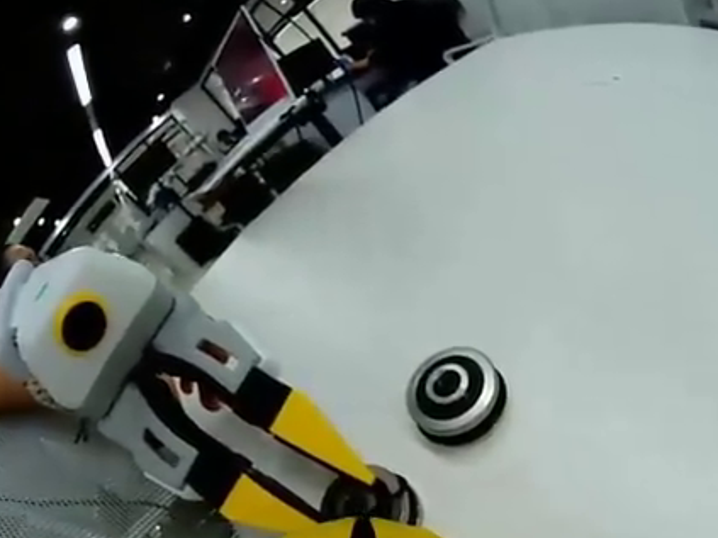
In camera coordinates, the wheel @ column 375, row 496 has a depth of 12 centimeters.
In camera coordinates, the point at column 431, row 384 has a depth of 15 centimeters.
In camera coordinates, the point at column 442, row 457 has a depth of 14 centimeters.
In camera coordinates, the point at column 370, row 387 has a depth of 19 centimeters.
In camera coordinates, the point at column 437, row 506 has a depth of 12 centimeters.
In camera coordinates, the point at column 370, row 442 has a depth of 16 centimeters.
